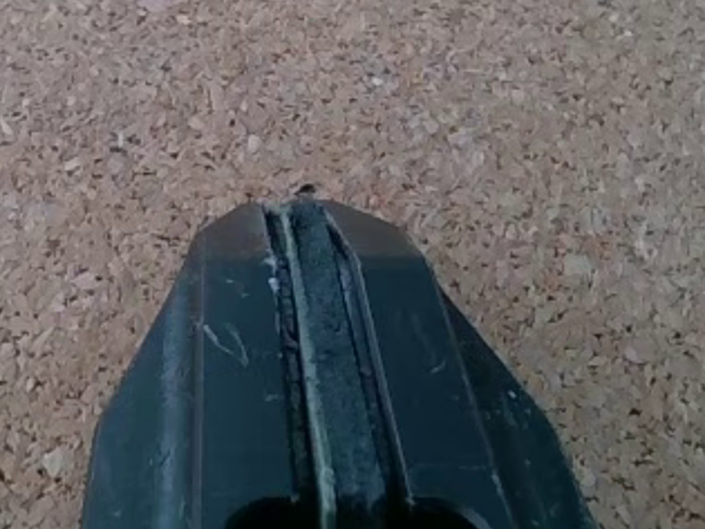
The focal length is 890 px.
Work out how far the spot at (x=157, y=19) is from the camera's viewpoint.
Approximately 12.6 centimeters
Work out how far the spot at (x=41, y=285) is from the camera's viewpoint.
Approximately 10.4 centimeters
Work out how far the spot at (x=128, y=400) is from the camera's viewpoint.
Approximately 7.6 centimeters
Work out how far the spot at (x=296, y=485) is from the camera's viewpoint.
Approximately 6.1 centimeters
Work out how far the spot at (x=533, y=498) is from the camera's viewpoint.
Approximately 6.5 centimeters
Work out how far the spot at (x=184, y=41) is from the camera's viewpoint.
Approximately 12.5 centimeters
